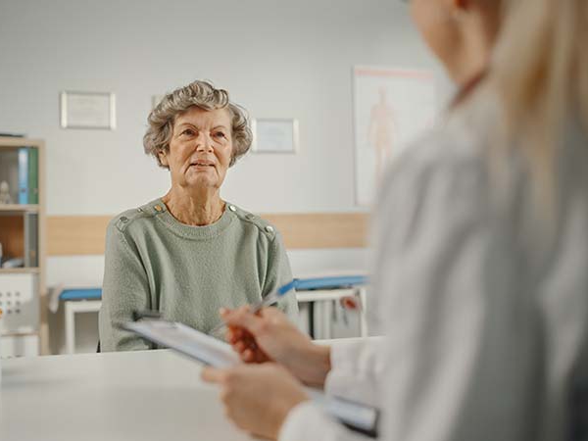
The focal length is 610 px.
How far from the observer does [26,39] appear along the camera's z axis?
403 centimetres

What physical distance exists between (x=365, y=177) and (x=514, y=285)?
441 centimetres

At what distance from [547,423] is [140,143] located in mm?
4008

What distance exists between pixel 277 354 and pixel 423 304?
2.22 ft

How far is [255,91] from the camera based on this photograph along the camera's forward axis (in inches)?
179

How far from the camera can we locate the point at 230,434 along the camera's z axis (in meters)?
0.92

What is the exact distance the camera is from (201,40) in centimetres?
442

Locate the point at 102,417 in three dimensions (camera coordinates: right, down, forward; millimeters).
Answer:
(-315, 325, 996)

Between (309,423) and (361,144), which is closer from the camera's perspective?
(309,423)

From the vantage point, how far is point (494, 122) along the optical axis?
1.68 ft

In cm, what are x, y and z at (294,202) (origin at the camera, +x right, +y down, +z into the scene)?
(0, -14, 463)

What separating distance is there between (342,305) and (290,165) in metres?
1.19

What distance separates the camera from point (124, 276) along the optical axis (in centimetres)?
191

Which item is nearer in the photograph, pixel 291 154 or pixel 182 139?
pixel 182 139

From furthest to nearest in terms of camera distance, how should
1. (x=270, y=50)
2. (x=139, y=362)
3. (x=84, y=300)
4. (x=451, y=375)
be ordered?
(x=270, y=50)
(x=84, y=300)
(x=139, y=362)
(x=451, y=375)

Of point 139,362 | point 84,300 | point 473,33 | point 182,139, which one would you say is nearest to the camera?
point 473,33

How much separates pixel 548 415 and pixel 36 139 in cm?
374

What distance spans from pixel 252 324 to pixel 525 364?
0.71m

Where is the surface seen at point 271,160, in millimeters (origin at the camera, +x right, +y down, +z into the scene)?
(-166, -449, 4576)

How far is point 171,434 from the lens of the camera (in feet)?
3.03

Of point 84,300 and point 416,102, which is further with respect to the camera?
point 416,102

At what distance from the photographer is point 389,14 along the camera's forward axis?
4.97m

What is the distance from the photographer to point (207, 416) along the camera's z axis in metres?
1.02
